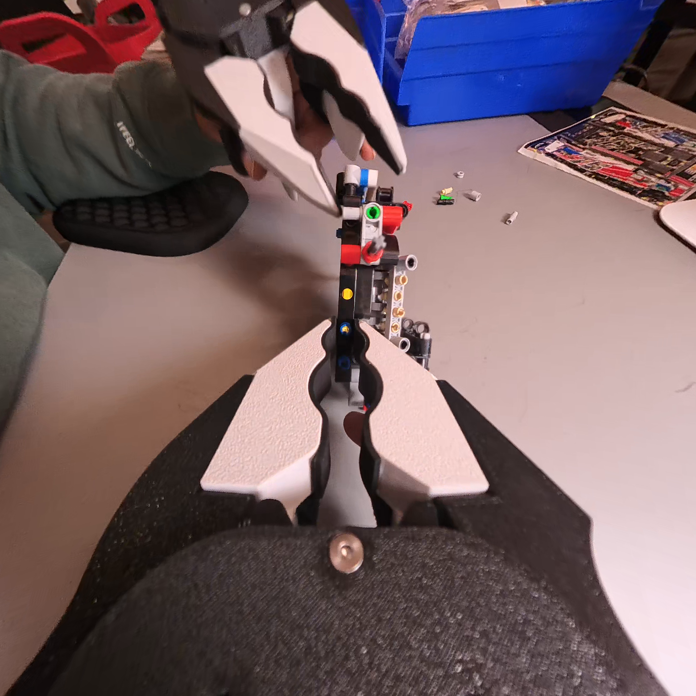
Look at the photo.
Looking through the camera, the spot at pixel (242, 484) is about 2.5 inches away.
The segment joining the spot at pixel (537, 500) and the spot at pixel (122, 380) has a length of 9.3 inches.
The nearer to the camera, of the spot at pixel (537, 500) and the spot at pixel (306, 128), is the spot at pixel (537, 500).
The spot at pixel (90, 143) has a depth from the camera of 10.6 inches.
